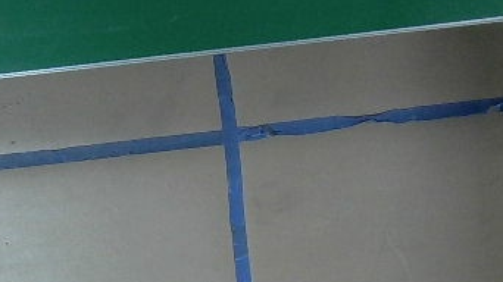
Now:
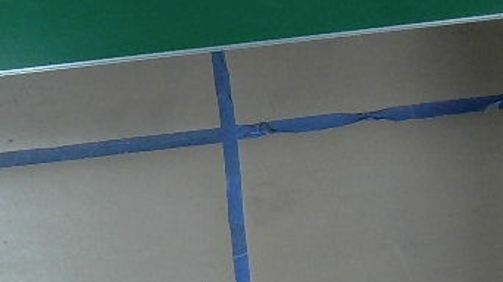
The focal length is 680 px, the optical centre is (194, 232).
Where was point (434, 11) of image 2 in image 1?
[435, 14]
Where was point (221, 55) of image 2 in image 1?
[222, 57]
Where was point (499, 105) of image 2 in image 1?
[500, 107]
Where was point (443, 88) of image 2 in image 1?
[444, 91]
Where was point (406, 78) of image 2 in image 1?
[407, 81]
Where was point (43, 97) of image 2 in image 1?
[45, 99]
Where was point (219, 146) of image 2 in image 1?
[221, 148]
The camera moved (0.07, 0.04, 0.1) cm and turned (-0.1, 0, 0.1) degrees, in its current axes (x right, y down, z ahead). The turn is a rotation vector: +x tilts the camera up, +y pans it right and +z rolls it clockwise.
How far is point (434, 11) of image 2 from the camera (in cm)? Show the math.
In image 1: (435, 14)
Lens distortion: small
Without the rotation = (435, 14) rotated by (0.1, 0, -0.1) degrees = (435, 12)
Parallax in x = 435 - 434 = 1 px, too small to triangulate
Depth by eye ≈ 37.7 cm
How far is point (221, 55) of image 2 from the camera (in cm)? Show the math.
In image 1: (222, 57)
Lens distortion: small
Without the rotation = (222, 57) rotated by (0.1, 0, -0.1) degrees = (222, 56)
Parallax in x = 222 - 221 = 1 px, too small to triangulate
Depth by eye ≈ 45.3 cm
